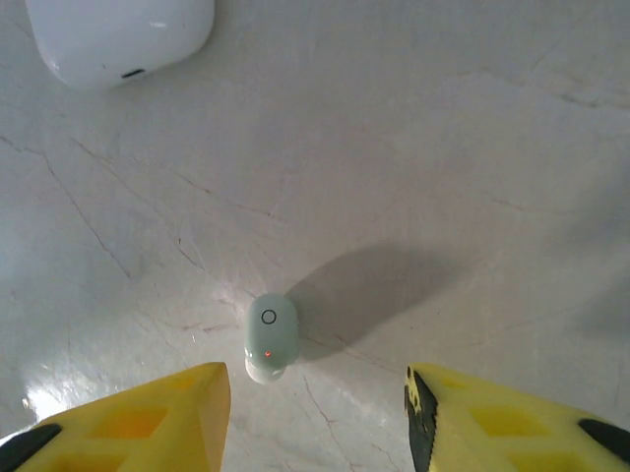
I'd like to know which is nearer the camera: the spot at pixel x=233, y=295 or the spot at pixel x=470, y=98.
(A) the spot at pixel x=470, y=98 (B) the spot at pixel x=233, y=295
(A)
From the shut white case seen at x=123, y=34, how far is the spot at pixel x=328, y=106?
(A) 11 cm (B) 3 cm (C) 6 cm
(C)
Work out whether the spot at pixel x=187, y=420 or the shut white case seen at x=123, y=34 is the more distant one.
(A) the spot at pixel x=187, y=420 (B) the shut white case seen at x=123, y=34
(B)
Find the distance between the spot at pixel x=328, y=106 and the camera.
(A) 11 cm (B) 19 cm
(A)
What's the depth to the spot at pixel x=329, y=258?
(A) 40 cm (B) 21 cm (C) 11 cm
(C)
In this picture, how far from the camera is the spot at pixel x=282, y=108?
(A) 6 cm (B) 11 cm
(B)
Quick one: depth of the spot at pixel x=573, y=330?
(A) 9 cm (B) 23 cm (C) 15 cm (D) 6 cm
(A)
